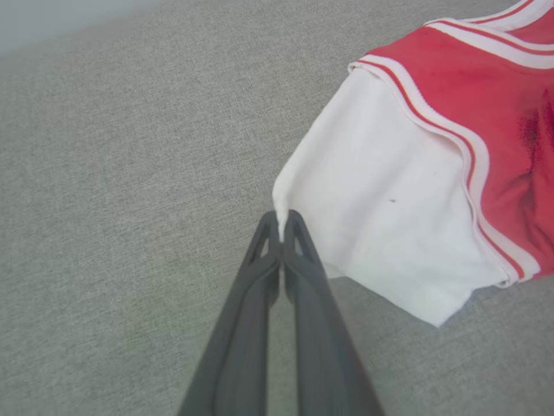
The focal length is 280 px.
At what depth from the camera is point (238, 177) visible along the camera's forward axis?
17.4 cm

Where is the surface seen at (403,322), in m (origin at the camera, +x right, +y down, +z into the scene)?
(0.066, 0.060, 0.144)

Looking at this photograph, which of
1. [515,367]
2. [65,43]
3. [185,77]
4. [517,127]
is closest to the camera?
[515,367]

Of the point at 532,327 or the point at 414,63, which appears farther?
the point at 414,63

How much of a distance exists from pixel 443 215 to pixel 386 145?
0.048 m

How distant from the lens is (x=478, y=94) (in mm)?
167

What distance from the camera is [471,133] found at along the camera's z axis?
154 mm

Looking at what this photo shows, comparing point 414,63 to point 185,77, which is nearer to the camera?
point 414,63

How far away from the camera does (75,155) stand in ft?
0.629

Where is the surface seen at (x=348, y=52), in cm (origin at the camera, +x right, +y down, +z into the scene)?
(5.3, -11.5, 20.2)

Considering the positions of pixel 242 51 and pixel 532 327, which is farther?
pixel 242 51

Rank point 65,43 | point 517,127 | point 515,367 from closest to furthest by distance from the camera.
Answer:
point 515,367, point 517,127, point 65,43

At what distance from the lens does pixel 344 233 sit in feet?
0.456

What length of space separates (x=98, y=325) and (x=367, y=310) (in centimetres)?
14.3

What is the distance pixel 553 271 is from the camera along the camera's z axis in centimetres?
13.8

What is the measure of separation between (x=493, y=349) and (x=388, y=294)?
0.205 feet

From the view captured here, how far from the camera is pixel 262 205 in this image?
167 millimetres

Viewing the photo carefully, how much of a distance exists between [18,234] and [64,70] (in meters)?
0.139

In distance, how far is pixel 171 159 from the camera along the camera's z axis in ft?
0.598

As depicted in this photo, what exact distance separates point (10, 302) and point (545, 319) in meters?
0.298

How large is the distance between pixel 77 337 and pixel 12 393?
1.74 inches

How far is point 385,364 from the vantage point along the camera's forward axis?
0.140m

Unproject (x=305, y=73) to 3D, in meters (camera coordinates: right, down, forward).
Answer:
(0.021, -0.096, 0.198)
